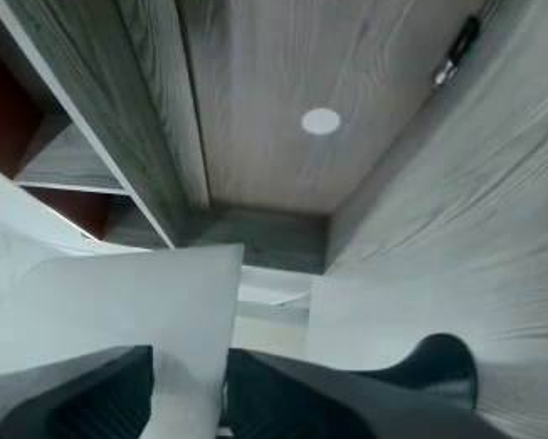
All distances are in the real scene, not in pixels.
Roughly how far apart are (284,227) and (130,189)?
0.40 m

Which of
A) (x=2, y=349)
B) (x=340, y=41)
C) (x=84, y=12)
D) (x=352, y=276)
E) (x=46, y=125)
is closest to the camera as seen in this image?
(x=2, y=349)

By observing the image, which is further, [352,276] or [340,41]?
[352,276]

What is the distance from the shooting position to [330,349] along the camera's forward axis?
472 mm

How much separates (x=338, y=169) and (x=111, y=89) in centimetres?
35.7

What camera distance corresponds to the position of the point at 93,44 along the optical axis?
5.58 inches

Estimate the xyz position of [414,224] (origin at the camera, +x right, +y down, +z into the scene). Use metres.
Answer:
(0.171, 0.006, 0.311)

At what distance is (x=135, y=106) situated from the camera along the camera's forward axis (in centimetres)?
23.4

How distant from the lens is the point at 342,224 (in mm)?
535

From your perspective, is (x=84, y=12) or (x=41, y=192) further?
(x=41, y=192)

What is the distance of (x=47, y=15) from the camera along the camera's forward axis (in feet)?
0.29

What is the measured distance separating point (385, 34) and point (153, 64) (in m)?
0.24

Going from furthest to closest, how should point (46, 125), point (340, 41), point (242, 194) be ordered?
point (242, 194) → point (46, 125) → point (340, 41)

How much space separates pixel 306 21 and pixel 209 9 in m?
0.09

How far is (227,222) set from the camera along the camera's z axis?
23.24 inches

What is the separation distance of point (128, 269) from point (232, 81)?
246mm

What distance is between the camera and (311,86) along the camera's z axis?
286 mm

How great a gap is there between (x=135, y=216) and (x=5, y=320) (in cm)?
50.3

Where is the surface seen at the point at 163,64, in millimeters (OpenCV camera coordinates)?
(-109, -171, 231)

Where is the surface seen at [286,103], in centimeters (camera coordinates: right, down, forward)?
(2.1, -14.3, 30.9)

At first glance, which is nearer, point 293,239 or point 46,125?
point 46,125

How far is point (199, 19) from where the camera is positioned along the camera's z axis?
0.20 meters

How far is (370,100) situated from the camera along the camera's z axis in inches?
11.79
